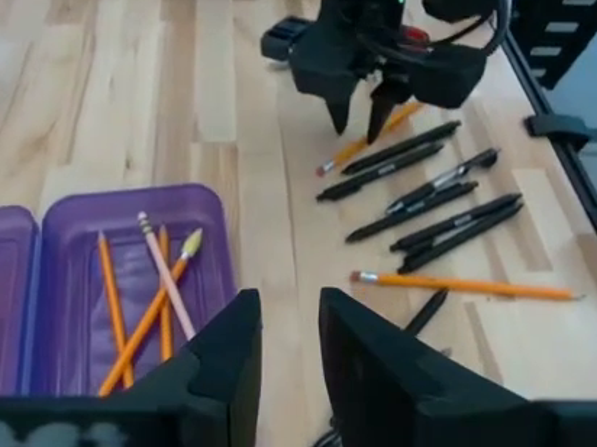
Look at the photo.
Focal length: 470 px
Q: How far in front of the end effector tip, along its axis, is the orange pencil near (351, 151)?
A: 36.0 cm.
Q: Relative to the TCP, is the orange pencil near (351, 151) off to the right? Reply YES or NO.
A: YES.
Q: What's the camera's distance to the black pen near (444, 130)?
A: 46.9 cm.
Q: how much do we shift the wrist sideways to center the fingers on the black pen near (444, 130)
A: 18.0 cm right.
